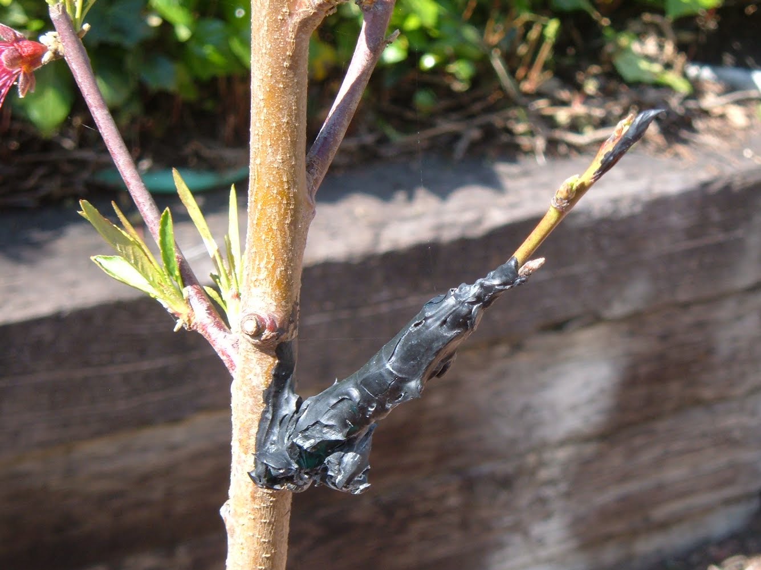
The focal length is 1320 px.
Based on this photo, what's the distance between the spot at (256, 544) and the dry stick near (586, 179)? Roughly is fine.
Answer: Approximately 191 mm.
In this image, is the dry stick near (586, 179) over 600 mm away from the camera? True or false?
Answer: false
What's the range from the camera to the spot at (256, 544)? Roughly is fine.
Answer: Close to 508 mm.
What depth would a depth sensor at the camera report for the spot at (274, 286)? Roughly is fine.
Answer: Estimated at 480 mm.
